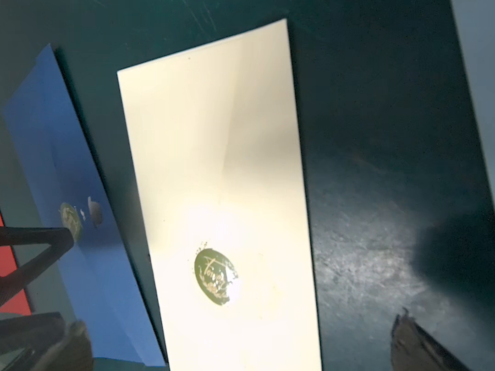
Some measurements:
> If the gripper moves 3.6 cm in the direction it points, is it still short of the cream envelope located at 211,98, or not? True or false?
true
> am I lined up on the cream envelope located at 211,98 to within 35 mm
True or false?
false
